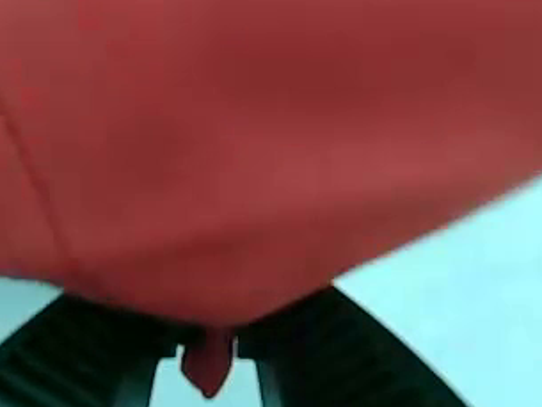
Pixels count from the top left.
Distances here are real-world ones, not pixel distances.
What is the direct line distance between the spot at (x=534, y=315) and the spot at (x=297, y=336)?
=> 7.5 centimetres
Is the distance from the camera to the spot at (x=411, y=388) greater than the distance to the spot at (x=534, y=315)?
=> nope
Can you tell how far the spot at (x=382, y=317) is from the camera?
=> 16.1 centimetres
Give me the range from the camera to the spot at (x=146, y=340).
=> 10.8 centimetres
